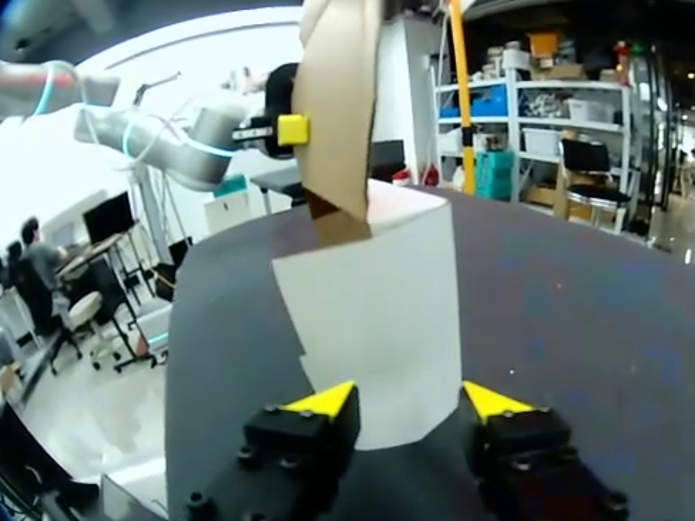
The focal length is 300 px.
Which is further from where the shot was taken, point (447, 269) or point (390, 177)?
point (390, 177)

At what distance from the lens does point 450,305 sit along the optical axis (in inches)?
5.47

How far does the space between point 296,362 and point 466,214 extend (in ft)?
1.567

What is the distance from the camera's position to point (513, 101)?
221.4 centimetres

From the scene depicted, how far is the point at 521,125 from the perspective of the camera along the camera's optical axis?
2.300m

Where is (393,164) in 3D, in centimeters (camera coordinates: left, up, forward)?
(-23.5, 51.6, 152.9)

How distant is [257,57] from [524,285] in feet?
11.074

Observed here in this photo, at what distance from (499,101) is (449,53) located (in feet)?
4.243

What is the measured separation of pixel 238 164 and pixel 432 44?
278.0 centimetres

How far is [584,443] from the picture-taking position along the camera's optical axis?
117mm

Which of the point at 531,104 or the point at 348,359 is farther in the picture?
the point at 531,104

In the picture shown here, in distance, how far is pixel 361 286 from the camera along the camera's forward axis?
117 millimetres

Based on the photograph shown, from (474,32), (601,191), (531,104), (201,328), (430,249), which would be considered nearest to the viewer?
(430,249)

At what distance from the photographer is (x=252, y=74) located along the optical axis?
111.7 cm

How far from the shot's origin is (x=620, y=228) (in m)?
1.667

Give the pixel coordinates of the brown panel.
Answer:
(341, 74)

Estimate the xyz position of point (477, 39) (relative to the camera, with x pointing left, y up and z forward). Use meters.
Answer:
(-1.385, 2.691, 2.586)

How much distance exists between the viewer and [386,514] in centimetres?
11.9
